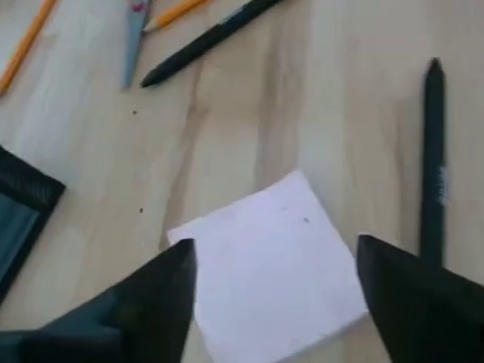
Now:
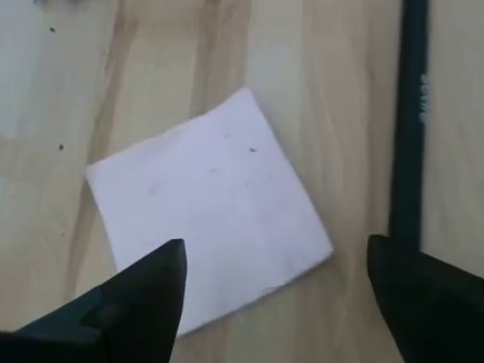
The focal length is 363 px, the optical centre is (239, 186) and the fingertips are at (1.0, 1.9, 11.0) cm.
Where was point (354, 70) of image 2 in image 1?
[387, 158]
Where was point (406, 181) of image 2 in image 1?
[430, 250]
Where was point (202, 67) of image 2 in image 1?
[262, 152]
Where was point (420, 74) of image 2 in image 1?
[439, 165]
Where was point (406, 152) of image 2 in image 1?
[430, 227]
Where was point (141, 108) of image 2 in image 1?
[211, 182]
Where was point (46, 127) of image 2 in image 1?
[127, 193]
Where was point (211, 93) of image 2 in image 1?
[269, 174]
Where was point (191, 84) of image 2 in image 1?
[253, 164]
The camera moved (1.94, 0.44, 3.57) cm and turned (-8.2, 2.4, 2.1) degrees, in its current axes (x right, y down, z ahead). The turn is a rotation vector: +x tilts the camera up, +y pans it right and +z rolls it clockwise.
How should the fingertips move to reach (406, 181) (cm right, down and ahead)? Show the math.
Match in image 1: (430, 250)
Lens distortion: small
With the camera's turn undone = (430, 250) rotated by (8.2, -2.4, -2.1) degrees = (410, 190)
Shift in y = 190 - 181 = 9 px, too small to triangulate
Depth ≈ 12.0 cm
Right of the camera = (x - centre x) × depth / focal length = (406 - 239) × 12.0 / 363 = 5.5 cm
Down from the camera = (y - centre y) × depth / focal length = (181 - 186) × 12.0 / 363 = -0.2 cm
Offset = (right, down, depth) - fingertips = (5.5, -0.2, 12.0) - (1.0, 1.9, 11.0) = (4.5, -2.1, 1.0) cm
Is that point where the fingertips would close? no
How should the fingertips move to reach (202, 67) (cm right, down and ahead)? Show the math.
Match in image 1: (262, 152)
Lens distortion: small
With the camera's turn undone = (262, 152) rotated by (8.2, -2.4, -2.1) degrees = (245, 98)
Shift in x = 245 - 202 = 43 px
Pixels from centre = 245 - 239 = 6 px
Depth = (focal length × move right - pixels from centre × move ahead) / shift = (363 × 1.94 - 6 × 3.57) / 43 = (704.22 - 21.42) / 43 = 682.8 / 43 = 15.9 cm
Right of the camera = (x - centre x) × depth / focal length = (202 - 239) × 15.9 / 363 = -1.6 cm
Down from the camera = (y - centre y) × depth / focal length = (67 - 186) × 15.9 / 363 = -5.2 cm
Offset = (right, down, depth) - fingertips = (-1.6, -5.2, 15.9) - (1.0, 1.9, 11.0) = (-2.6, -7.1, 4.9) cm
Is that point where the fingertips would close? no
